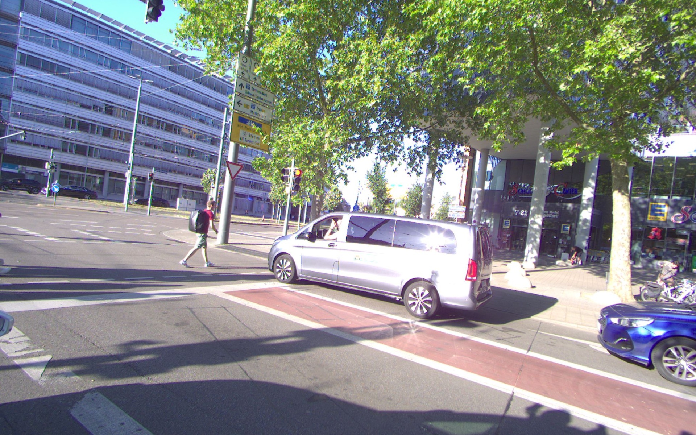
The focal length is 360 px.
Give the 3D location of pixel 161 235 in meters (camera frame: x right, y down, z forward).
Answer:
(-8.73, 0.36, 16.58)

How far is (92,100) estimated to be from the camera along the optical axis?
52.2 m

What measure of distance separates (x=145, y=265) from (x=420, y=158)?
1686 cm

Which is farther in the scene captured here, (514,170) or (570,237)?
(514,170)

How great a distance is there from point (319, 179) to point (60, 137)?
171ft

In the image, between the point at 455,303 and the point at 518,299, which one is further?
the point at 518,299

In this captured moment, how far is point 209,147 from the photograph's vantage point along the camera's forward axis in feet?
224

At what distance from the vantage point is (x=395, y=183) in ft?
165

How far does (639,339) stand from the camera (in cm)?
520

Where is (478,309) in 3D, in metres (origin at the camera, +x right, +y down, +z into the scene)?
(2.32, 1.42, 6.44)

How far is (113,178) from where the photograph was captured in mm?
56196

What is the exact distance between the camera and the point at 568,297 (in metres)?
11.2

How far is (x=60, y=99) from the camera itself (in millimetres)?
49360

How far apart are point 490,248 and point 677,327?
3.00 metres

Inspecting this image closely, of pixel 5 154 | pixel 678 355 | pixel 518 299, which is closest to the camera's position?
pixel 678 355

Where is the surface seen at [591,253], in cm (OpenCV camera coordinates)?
(2088, 223, 3094)

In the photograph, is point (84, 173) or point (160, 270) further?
point (84, 173)

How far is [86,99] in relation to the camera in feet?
169

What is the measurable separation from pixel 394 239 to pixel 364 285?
1109mm

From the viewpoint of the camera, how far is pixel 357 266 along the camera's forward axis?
7.47m

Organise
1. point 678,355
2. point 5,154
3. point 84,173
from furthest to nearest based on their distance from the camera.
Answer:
point 84,173 → point 5,154 → point 678,355

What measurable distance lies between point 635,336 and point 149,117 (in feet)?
221

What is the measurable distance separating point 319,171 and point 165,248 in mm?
8144
